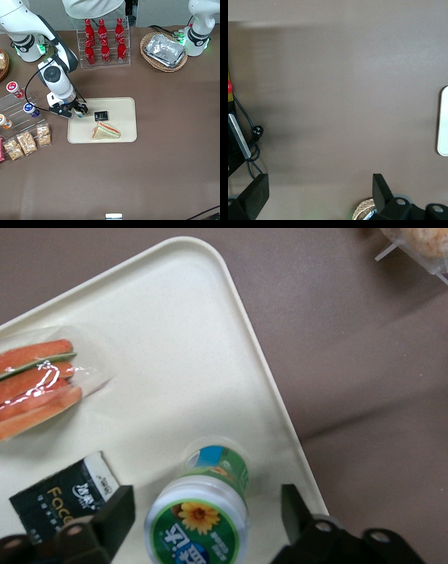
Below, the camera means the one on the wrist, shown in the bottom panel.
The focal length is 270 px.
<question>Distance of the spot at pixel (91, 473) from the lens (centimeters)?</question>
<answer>approx. 20.2 centimeters</answer>
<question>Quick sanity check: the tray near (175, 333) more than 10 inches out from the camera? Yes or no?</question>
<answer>no</answer>
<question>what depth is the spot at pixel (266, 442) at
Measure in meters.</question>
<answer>approx. 0.210 meters</answer>
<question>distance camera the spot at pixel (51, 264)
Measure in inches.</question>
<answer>approx. 8.4 inches</answer>
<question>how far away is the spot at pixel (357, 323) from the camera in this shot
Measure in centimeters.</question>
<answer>approx. 19.4 centimeters</answer>
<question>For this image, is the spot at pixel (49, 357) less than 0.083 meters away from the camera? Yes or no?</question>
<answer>no</answer>
